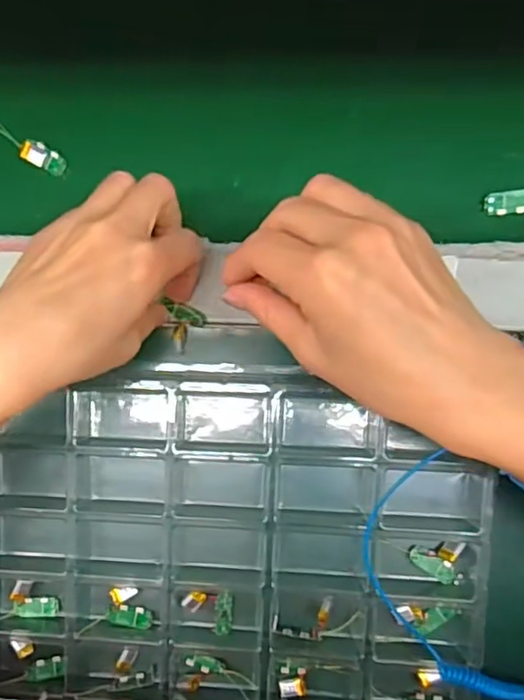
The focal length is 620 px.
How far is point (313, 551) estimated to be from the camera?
13.99 inches

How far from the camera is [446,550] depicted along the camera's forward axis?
1.139ft

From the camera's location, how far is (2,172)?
45.6cm

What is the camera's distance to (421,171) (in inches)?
16.29

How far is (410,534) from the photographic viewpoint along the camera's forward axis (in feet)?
1.153

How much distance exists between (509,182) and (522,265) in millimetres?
50

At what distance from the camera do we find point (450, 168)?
0.406m

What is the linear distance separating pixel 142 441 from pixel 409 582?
0.178 m

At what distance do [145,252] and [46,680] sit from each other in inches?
10.33

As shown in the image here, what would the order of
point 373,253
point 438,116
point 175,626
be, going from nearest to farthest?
point 373,253 → point 175,626 → point 438,116

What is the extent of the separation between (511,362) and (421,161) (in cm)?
19.5

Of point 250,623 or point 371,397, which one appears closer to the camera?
point 371,397

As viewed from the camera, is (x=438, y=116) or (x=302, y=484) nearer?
(x=302, y=484)

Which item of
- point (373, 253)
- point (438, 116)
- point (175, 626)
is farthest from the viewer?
point (438, 116)

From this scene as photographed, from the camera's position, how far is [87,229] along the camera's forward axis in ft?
0.944

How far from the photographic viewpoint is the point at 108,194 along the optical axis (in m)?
0.309

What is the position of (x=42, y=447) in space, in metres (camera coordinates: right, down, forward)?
(-0.137, 0.061, 0.366)

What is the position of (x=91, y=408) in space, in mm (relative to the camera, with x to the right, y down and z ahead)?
(-102, 36, 359)

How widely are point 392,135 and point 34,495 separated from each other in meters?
0.327

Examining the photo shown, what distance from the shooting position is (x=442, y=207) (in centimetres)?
39.5

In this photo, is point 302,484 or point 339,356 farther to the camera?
point 302,484

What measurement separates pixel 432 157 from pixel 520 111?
5.2 cm

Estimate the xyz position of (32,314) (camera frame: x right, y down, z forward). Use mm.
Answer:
(-99, -14, 261)
